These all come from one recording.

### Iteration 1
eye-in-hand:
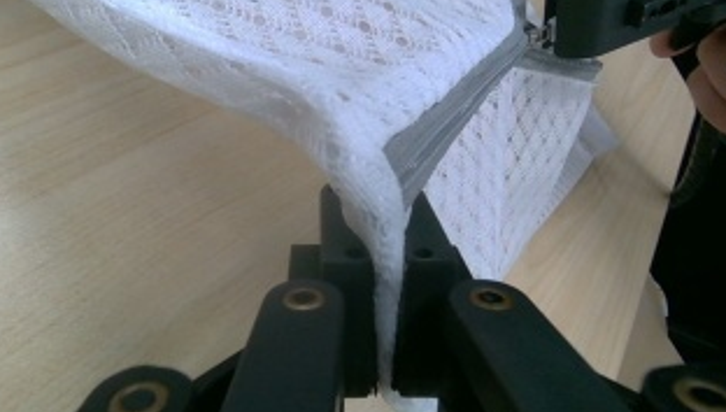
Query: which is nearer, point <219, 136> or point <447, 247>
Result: point <447, 247>
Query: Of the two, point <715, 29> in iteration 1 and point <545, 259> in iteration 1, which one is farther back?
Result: point <545, 259> in iteration 1
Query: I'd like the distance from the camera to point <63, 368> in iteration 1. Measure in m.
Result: 0.107

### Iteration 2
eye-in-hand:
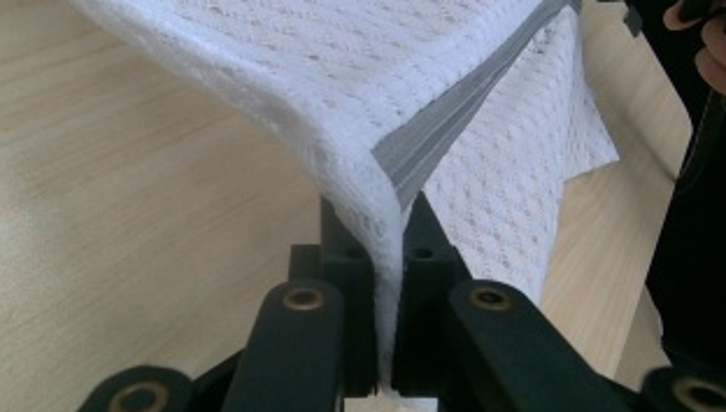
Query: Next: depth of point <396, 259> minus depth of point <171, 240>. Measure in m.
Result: -0.050
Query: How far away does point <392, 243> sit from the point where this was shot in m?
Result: 0.084
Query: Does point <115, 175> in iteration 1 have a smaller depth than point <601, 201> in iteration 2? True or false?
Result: True
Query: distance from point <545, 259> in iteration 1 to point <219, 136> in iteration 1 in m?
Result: 0.177
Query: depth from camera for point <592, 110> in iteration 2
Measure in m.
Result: 0.359
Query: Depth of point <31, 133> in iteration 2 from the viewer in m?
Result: 0.117
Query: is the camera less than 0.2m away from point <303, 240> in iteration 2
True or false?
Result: True
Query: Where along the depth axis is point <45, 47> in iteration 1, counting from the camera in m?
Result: 0.123
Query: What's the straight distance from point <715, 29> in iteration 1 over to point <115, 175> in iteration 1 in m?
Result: 0.219
